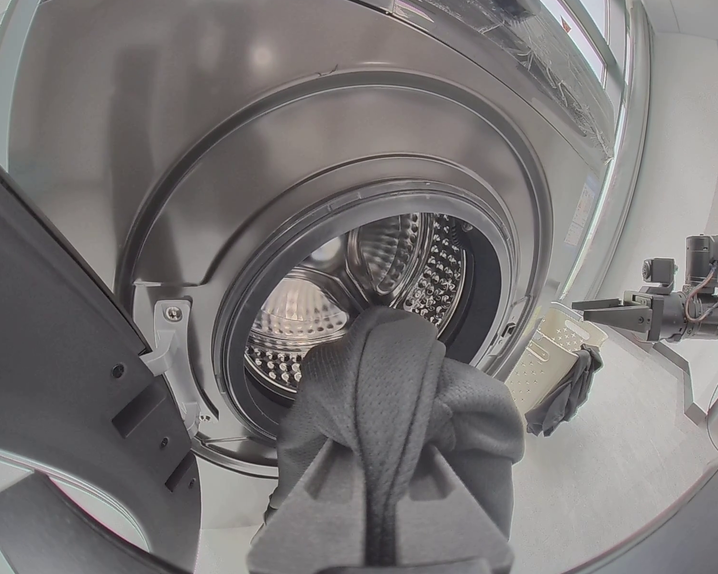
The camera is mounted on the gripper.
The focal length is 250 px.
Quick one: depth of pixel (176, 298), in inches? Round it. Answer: ~5 in
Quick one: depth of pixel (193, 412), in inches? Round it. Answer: ~7 in
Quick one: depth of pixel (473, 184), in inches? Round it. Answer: ~7 in
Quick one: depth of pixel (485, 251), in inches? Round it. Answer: ~10 in
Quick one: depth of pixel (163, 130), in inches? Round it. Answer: ~3 in
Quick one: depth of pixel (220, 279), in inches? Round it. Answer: ~6 in
